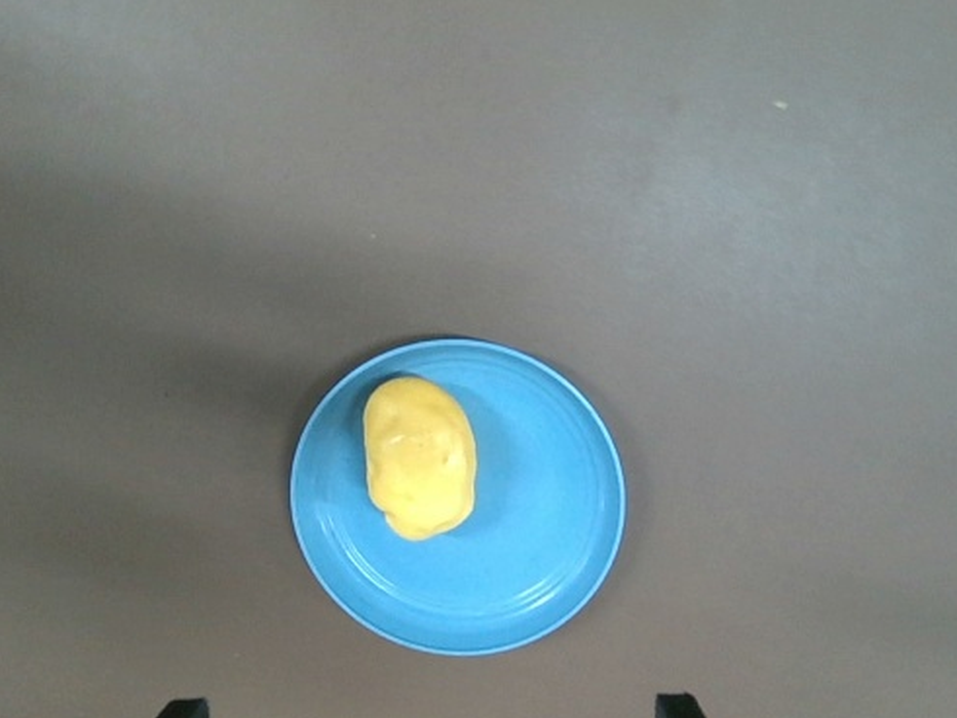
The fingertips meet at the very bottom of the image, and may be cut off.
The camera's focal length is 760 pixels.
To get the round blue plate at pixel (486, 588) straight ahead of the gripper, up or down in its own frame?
Down

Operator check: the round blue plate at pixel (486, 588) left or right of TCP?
Right

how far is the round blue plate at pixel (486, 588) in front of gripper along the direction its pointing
304 millimeters

